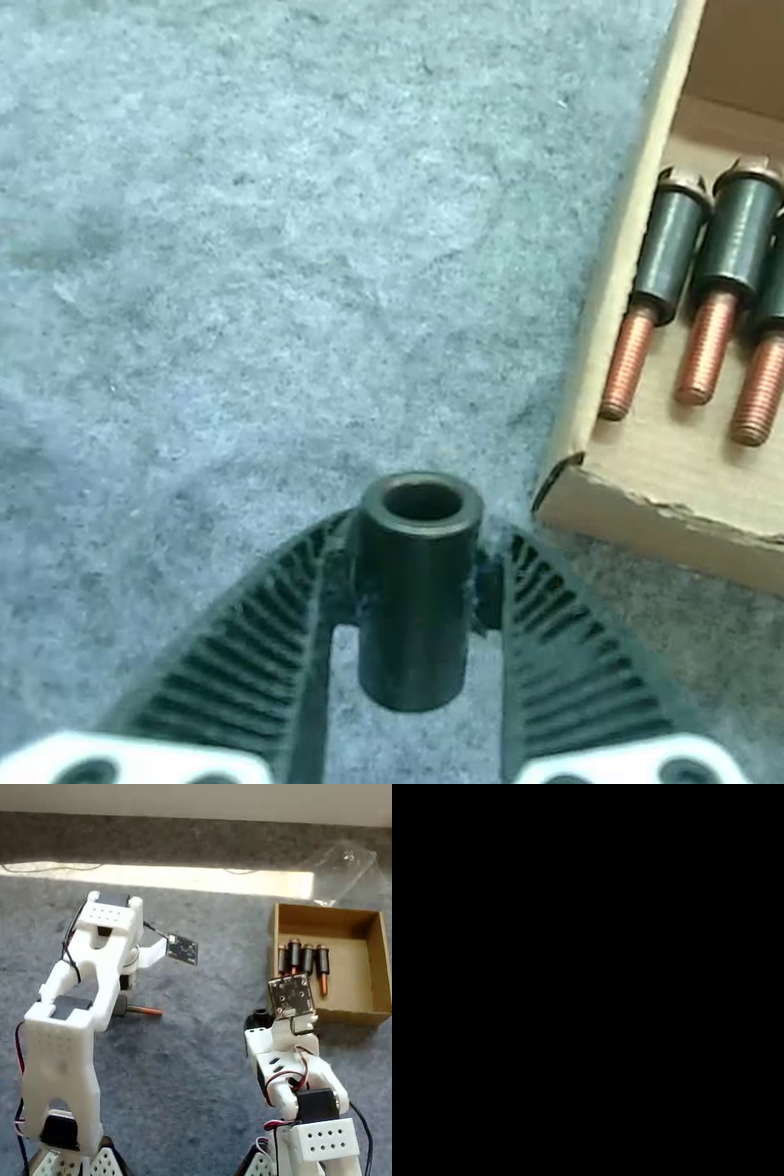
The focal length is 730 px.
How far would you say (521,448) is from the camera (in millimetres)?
189

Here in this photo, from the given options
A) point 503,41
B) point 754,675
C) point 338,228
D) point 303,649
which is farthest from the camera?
point 503,41

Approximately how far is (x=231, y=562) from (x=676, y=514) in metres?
0.104

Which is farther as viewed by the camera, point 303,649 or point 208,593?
point 208,593

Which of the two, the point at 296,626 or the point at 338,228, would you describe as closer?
the point at 296,626

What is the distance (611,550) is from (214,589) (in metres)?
0.096

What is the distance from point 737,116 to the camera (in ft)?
0.746

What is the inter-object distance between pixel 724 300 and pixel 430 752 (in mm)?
132

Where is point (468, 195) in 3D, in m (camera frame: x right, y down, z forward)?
(0.023, -0.059, 0.219)

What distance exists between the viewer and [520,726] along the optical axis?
0.082m

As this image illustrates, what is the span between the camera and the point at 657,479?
0.182m

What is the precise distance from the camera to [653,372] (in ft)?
0.635

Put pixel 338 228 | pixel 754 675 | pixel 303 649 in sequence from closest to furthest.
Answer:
pixel 303 649
pixel 754 675
pixel 338 228

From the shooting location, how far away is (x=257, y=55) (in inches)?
9.53

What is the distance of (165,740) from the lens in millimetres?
77

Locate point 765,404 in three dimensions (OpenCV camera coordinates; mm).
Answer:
(94, 3, 179)

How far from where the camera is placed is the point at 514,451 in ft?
0.618

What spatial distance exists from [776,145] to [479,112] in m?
0.094

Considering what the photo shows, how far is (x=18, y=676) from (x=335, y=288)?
12.0 cm

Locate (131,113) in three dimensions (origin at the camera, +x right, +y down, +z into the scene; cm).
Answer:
(-7.9, -8.5, 23.3)

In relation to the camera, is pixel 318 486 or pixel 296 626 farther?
pixel 318 486

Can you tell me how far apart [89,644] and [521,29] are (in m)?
0.223

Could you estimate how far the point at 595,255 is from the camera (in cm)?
21.0
